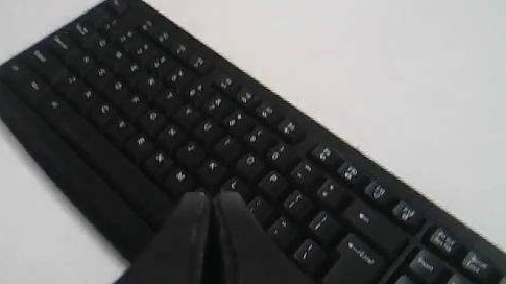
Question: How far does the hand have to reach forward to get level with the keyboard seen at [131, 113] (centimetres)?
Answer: 22.4 cm

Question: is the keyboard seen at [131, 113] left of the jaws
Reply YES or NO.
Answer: YES

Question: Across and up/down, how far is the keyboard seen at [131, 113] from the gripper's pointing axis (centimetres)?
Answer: left 4.7 cm; down 4.7 cm

